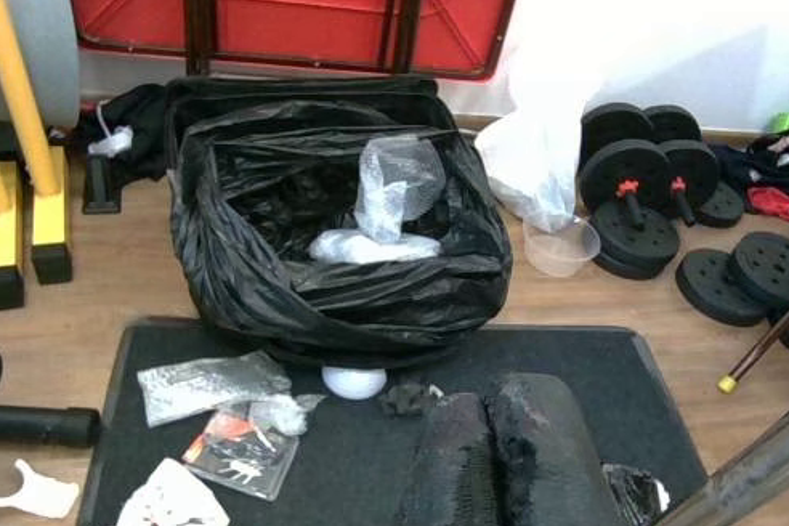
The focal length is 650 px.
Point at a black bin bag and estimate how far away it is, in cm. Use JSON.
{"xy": [265, 175], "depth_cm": 91.4}
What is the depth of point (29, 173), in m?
1.012
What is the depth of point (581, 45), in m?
1.375
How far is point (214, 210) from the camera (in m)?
0.802
